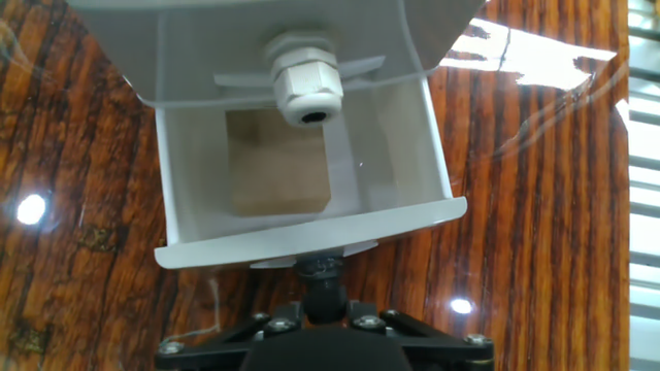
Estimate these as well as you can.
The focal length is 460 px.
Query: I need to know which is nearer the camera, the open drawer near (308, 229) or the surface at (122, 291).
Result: The open drawer near (308, 229)
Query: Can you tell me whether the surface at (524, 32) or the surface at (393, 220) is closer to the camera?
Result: The surface at (393, 220)
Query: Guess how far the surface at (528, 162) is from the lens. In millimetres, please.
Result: 371 millimeters
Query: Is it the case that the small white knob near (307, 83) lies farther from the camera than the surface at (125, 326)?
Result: No
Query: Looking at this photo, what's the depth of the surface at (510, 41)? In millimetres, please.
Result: 393 millimeters
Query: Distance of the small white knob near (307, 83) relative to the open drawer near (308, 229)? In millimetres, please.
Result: 60 millimeters
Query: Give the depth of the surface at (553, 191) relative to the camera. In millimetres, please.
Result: 369 millimeters
